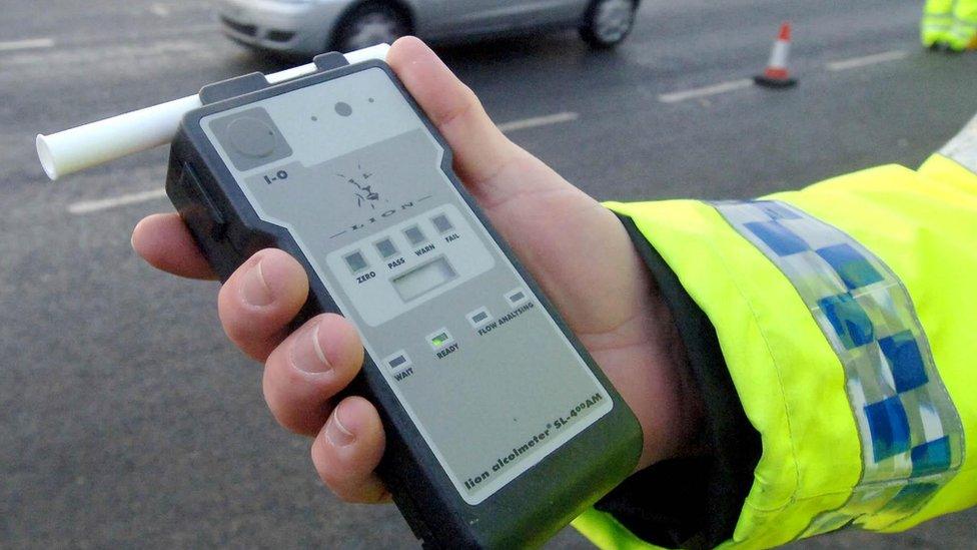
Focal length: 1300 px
The breathalyzer device located at [403, 293] is approximately 60 mm in width.
The real-world length of the black rubber casing located at [406, 446] comes to approximately 152 mm.
To fit around the white plastic mouthpiece located at [141, 125], the fingers should spread 10 mm.
To fit around the black rubber casing located at [406, 446], the fingers should spread 57 mm.
